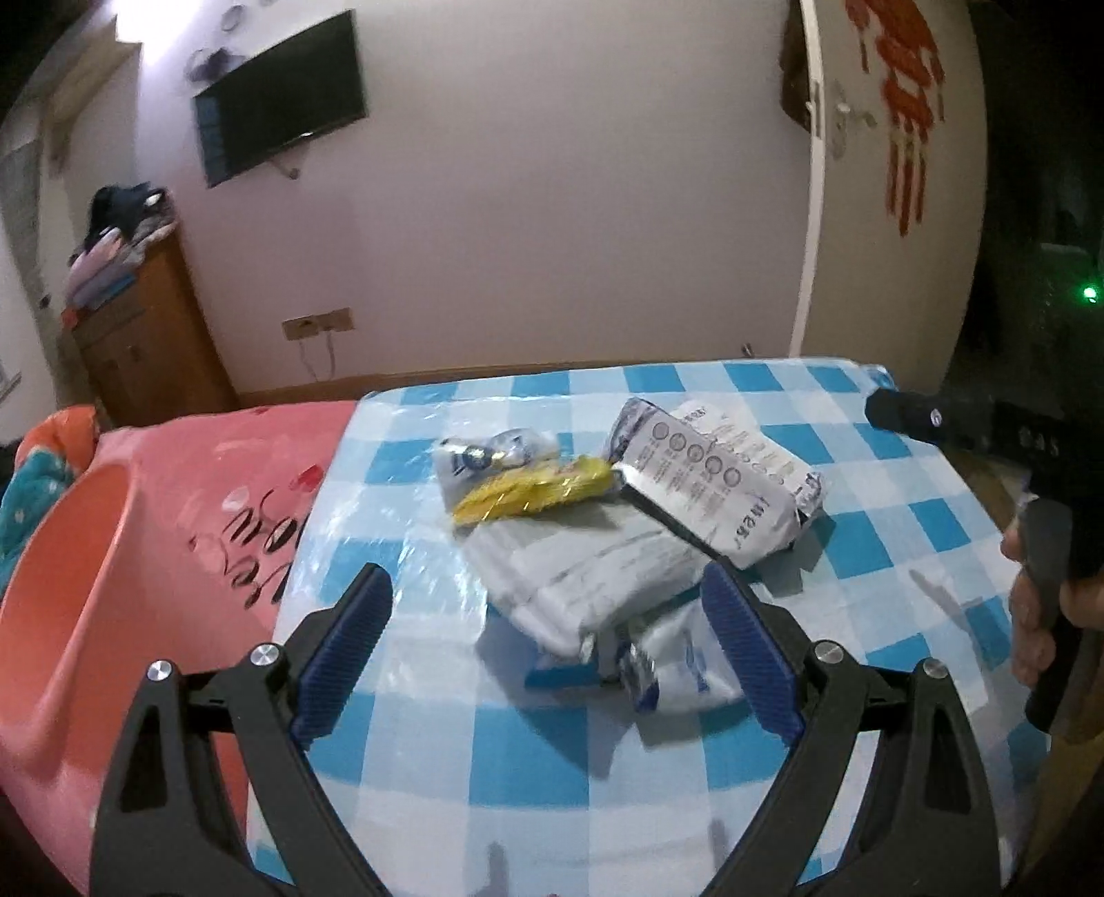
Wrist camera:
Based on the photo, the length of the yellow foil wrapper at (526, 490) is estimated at 8 cm.
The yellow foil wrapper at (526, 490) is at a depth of 21 cm.
